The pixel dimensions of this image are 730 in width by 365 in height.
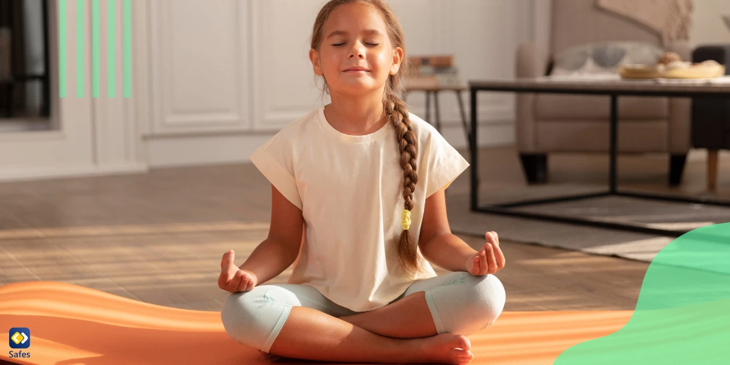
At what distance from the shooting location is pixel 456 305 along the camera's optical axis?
1192 mm

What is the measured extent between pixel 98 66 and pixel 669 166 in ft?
8.54

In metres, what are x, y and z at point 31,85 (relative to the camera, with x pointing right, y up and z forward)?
(-1.56, 0.45, 3.99)

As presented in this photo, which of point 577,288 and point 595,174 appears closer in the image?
point 577,288

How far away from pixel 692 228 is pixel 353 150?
1.51 m

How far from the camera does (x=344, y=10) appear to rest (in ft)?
4.13

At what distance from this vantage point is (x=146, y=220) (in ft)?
8.95

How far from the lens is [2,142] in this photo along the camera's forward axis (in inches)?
150

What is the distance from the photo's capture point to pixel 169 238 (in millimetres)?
2432

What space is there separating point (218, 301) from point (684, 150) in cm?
245

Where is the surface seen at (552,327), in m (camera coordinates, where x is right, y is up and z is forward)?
(0.32, -0.25, 1.45)

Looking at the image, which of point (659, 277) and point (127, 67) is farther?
point (127, 67)

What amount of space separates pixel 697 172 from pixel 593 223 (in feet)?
5.75

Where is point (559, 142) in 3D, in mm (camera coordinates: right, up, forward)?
(830, 170, 3639)

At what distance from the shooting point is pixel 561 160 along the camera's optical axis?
4.54 metres

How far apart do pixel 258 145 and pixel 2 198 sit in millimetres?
1489

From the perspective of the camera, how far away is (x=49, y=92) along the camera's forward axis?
401 cm

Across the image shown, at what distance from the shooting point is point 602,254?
218 centimetres

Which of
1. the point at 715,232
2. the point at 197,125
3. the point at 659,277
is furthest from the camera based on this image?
the point at 197,125

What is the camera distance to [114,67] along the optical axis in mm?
4023

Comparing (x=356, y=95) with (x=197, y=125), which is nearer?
(x=356, y=95)

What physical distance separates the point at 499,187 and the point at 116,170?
1.80 m

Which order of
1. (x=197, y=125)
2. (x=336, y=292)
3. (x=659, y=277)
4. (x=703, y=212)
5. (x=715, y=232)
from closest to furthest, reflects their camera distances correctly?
(x=336, y=292), (x=659, y=277), (x=715, y=232), (x=703, y=212), (x=197, y=125)
